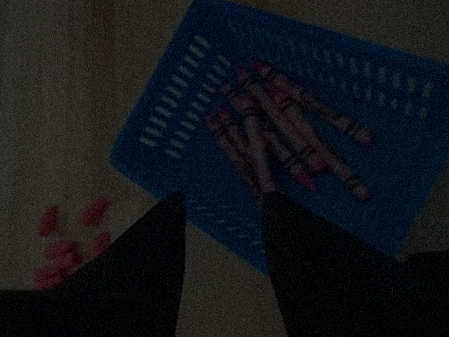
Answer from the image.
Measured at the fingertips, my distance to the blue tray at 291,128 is 13.7 cm.
